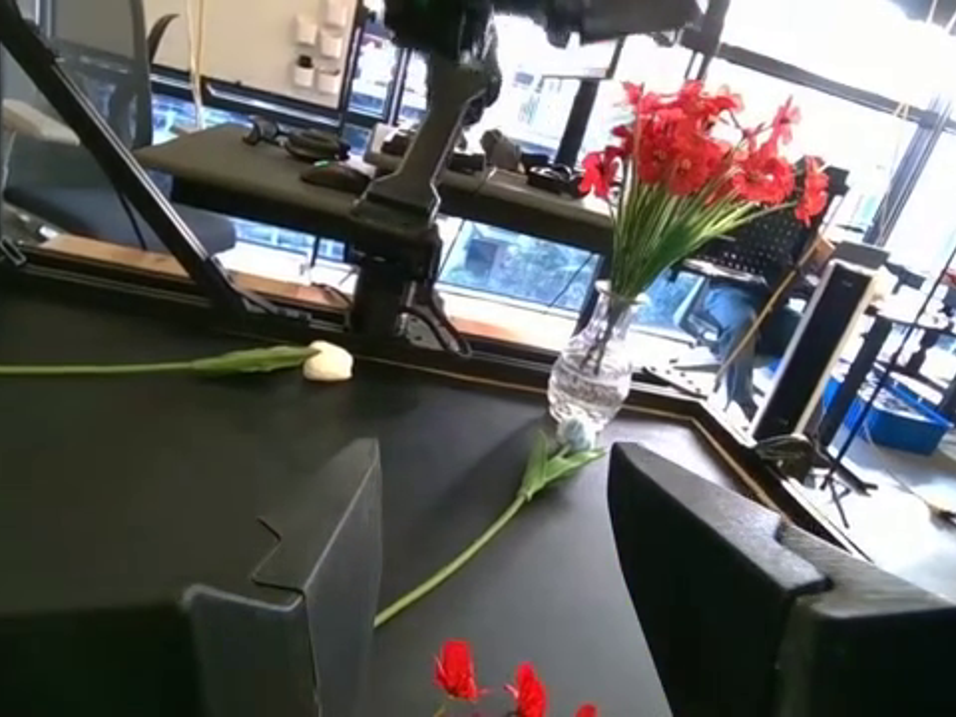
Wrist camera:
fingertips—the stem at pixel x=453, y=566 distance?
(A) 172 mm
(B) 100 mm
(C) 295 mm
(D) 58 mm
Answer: (C)
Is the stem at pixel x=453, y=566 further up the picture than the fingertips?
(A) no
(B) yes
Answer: (A)
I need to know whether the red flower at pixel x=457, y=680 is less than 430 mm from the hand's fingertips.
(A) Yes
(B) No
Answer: (A)
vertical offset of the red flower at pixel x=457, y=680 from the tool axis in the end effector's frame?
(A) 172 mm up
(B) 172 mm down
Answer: (B)
